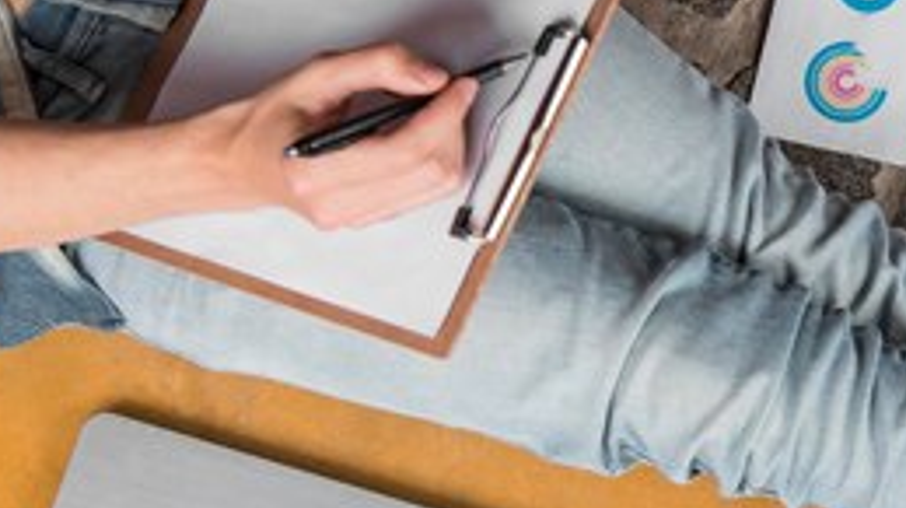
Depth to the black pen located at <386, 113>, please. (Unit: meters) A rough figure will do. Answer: That's 1.40 m.
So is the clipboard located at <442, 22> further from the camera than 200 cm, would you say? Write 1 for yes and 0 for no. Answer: 0
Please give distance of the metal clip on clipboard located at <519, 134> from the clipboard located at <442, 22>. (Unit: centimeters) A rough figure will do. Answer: Around 8 cm.
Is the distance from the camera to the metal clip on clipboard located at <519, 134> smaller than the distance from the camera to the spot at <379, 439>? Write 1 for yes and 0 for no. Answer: 1
